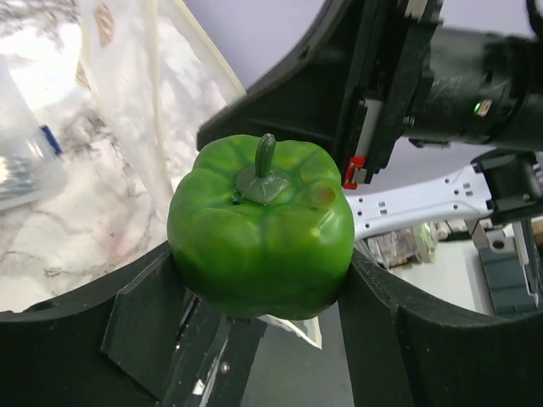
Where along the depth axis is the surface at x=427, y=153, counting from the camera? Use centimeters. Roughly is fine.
66 centimeters
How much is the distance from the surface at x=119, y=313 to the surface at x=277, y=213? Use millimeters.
52 millimeters
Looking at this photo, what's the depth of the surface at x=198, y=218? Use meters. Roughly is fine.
0.11 meters
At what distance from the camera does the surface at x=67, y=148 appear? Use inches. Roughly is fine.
13 inches
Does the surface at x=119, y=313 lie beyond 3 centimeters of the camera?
Yep
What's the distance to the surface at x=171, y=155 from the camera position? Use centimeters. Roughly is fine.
45 centimeters
